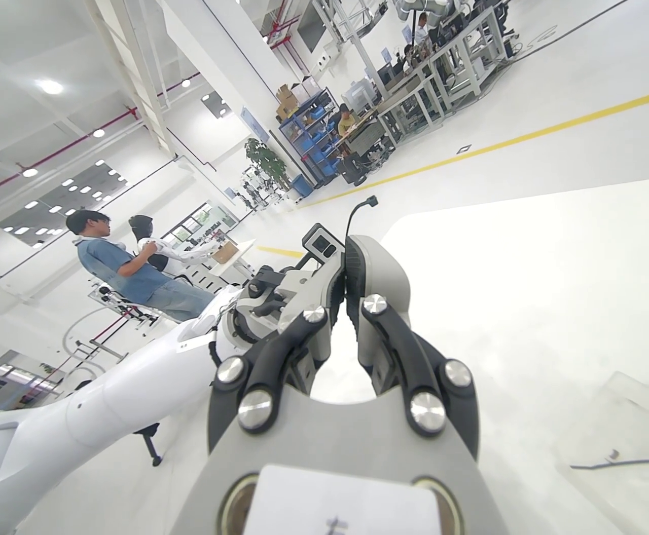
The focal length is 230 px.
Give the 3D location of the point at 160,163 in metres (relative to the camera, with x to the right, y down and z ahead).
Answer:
(-4.685, -2.222, 5.765)

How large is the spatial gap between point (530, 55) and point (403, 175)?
246.5cm

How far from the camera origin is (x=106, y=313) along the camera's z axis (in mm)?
4473

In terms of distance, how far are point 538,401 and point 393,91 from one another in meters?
4.49

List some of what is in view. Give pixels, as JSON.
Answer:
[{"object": "thin black zip tie", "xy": [351, 219]}, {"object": "clear plastic tray", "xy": [625, 394]}]

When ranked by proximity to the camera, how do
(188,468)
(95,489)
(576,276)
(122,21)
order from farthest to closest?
(122,21), (95,489), (188,468), (576,276)

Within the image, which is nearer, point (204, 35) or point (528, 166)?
point (528, 166)

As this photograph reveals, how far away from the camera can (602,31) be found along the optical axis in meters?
2.28

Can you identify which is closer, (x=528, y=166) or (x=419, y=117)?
(x=528, y=166)

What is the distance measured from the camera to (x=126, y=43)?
3672mm

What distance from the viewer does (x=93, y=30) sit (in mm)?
3549

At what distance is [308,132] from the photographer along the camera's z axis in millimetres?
4503

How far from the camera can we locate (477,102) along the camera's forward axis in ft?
10.26

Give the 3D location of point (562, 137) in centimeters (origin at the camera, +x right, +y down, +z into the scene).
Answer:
(152.4, -78.7, 157.5)

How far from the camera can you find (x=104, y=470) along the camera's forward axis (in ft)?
6.69

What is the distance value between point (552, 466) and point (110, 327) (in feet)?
20.47

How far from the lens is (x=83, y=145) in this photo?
4.86 meters

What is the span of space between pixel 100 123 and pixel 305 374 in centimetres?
776.9
